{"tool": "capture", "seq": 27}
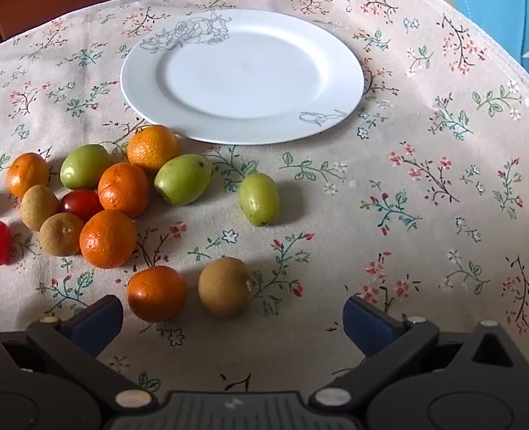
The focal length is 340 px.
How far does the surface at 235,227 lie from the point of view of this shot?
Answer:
Approximately 0.196 meters.
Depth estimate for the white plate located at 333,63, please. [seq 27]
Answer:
Approximately 0.276 meters.
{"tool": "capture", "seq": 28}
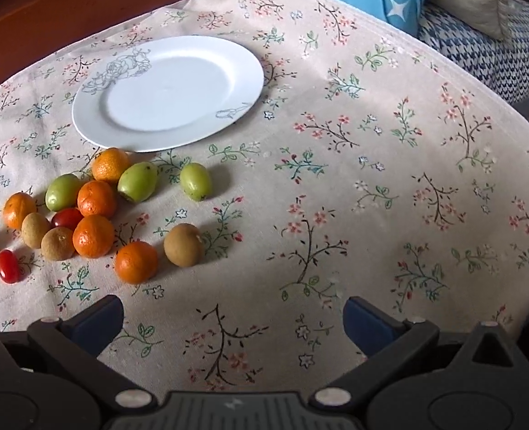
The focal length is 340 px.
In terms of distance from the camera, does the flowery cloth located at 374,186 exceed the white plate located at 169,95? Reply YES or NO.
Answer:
NO.
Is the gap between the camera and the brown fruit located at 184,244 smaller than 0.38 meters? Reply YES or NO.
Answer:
YES.
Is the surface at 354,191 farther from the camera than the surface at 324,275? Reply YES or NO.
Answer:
YES.
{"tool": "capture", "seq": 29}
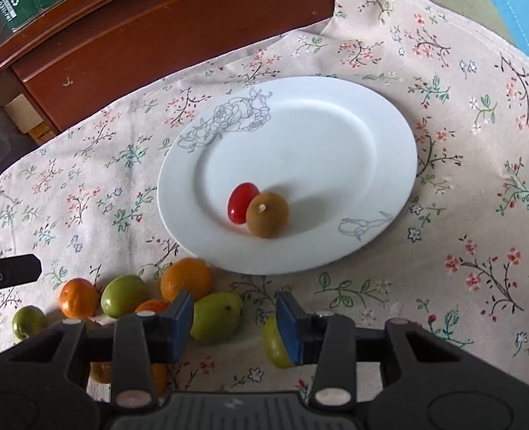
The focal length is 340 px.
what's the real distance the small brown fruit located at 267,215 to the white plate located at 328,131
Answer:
Approximately 0.105 meters.
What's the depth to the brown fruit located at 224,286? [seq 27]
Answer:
Approximately 0.153 meters.
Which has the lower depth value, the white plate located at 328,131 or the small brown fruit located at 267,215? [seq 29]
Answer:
The small brown fruit.
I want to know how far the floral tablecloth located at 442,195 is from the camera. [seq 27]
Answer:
Approximately 0.218 meters.
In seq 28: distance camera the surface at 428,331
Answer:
Approximately 0.080 meters.
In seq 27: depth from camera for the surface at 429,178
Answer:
Approximately 0.227 meters.
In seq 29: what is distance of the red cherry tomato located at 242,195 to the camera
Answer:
Approximately 0.229 meters.
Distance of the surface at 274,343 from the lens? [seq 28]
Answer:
Approximately 0.198 meters.
